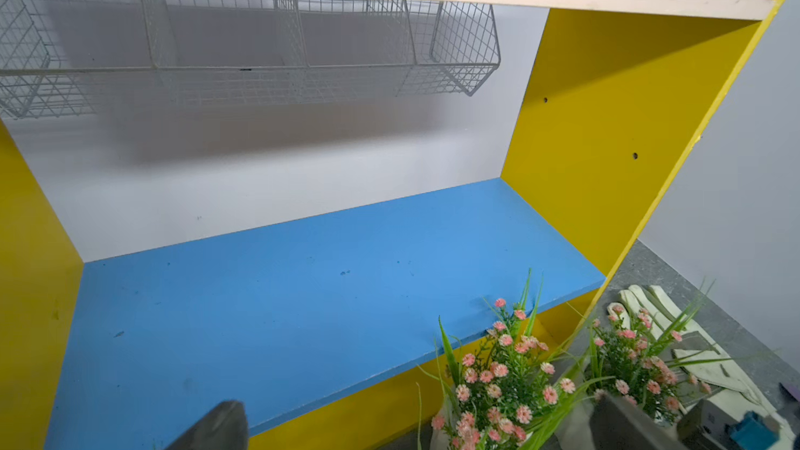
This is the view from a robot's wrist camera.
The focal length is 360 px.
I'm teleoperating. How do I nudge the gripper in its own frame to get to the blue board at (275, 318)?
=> left: 12.2 cm, down: 13.1 cm and forward: 18.4 cm
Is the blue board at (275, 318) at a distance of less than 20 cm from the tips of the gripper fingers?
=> no
